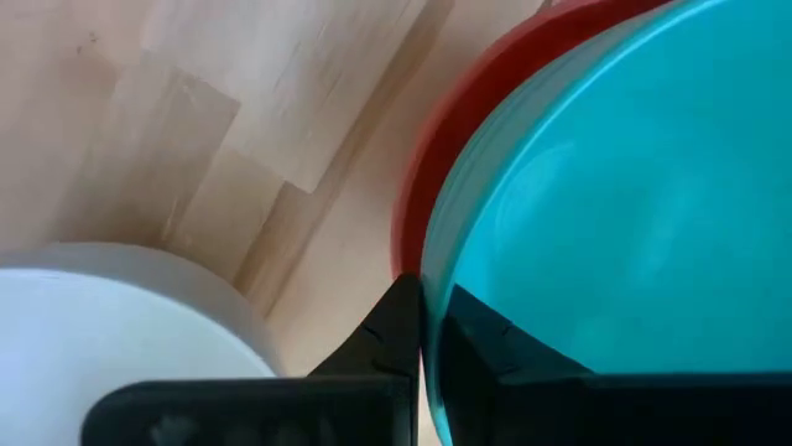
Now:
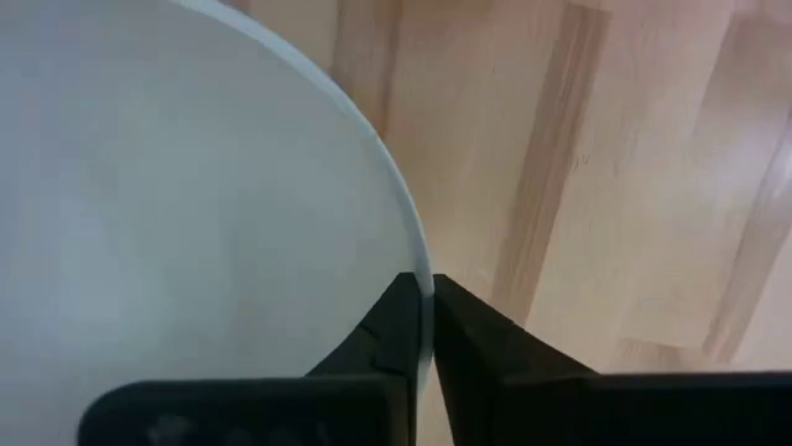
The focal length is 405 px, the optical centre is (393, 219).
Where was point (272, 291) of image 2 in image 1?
hidden
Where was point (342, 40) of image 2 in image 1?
[264, 232]
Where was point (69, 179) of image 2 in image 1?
out of view
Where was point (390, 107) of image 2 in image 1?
[286, 286]
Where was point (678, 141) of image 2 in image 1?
hidden
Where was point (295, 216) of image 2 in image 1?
hidden
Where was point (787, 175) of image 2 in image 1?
hidden
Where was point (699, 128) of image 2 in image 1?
hidden
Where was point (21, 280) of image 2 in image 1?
out of view
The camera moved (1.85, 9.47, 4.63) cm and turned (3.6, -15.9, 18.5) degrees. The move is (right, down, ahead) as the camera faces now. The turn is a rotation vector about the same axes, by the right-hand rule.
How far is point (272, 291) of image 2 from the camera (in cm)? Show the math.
In image 1: hidden, so can't triangulate
Estimated depth: about 13.4 cm
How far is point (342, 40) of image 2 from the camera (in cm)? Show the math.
In image 1: (264, 232)
Lens distortion: small
Corrected for the turn = (264, 232) rotated by (-3.6, 15.9, -18.5) degrees = (392, 277)
Disparity in y = 277 - 40 = 237 px
Pixels from centre = 277 - 219 = 58 px
Depth = (focal length * move down - pixels from centre * move ahead) / disparity = (405 * 9.47 - 58 * 4.63) / 237 = (3835.35 - 268.54) / 237 = 3566.81 / 237 = 15.0 cm
